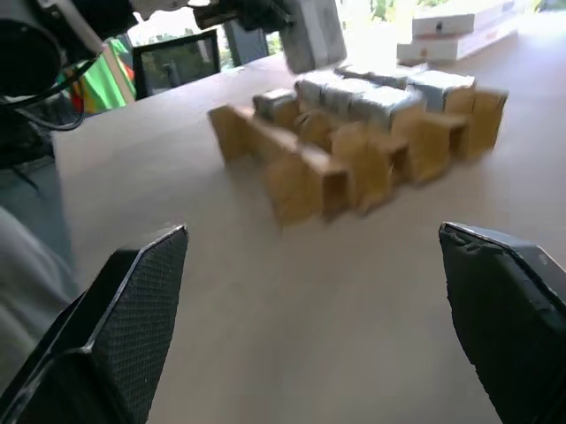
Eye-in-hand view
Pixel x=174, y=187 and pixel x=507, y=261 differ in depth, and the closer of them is pixel x=507, y=261.
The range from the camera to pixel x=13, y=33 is 26 centimeters.
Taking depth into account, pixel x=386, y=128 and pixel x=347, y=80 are 9 centimeters apart.
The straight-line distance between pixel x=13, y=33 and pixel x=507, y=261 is 33 centimeters.
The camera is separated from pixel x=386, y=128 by 23 centimeters.
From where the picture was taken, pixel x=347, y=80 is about 30 centimeters away.
